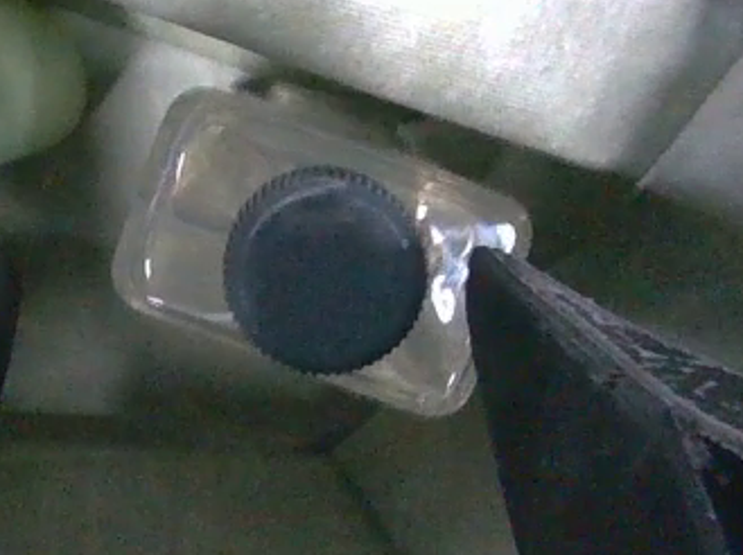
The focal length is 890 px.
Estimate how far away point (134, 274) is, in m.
0.17
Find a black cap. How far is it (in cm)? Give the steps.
Pixel: (326, 271)
Endpoints: (325, 168), (325, 373)
Apparent size = 373 - 168 = 205 px
Actual size ≈ 3.5 cm
Depth = focal length * actual size / apparent size = 890 * 3.5 / 205 = 15.2 cm
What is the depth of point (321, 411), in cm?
33.2
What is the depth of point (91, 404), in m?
0.33
